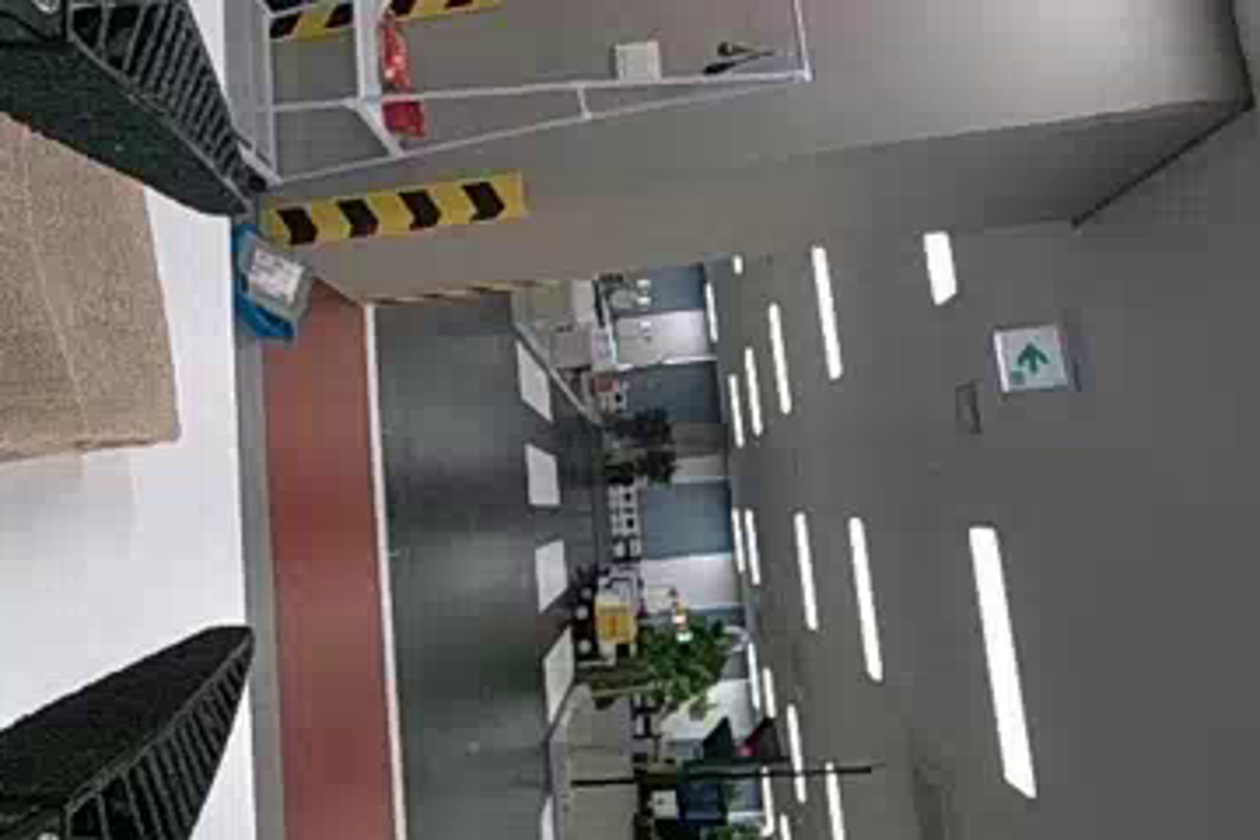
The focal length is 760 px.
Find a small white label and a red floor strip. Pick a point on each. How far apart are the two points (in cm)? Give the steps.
Small white label: pixel (1030, 344), depth ~ 281.9 cm
Red floor strip: pixel (334, 719), depth ~ 244.5 cm
Gap in the image plane ~ 278.2 cm
Depth gap = 281.9 - 244.5 = 37.4 cm
Total distance = sqrt(gap in the image plane**2 + depth gap**2) = sqrt(278.2**2 + 37.4**2) = 280.7 cm
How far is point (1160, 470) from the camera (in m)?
2.416
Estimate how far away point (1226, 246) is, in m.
2.060
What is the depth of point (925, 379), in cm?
440.2
